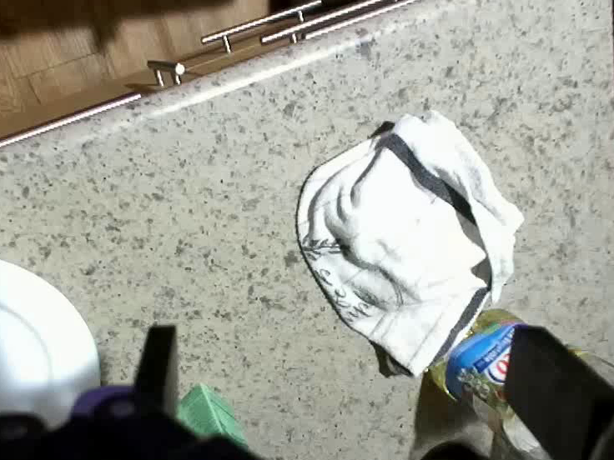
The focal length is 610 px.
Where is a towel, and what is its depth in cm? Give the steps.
Location: (408, 222)
Edges: (329, 299), (492, 180)
Span in pixels = √((492 − 329)² + (299 − 180)²) = 202 px
Actual span ≈ 16.7 cm
Depth = focal length × actual span / span in pixels = 610 × 16.7 / 202 = 50.4 cm
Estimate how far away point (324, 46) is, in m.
0.485
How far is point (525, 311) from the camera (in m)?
0.628
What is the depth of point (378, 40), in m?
0.492
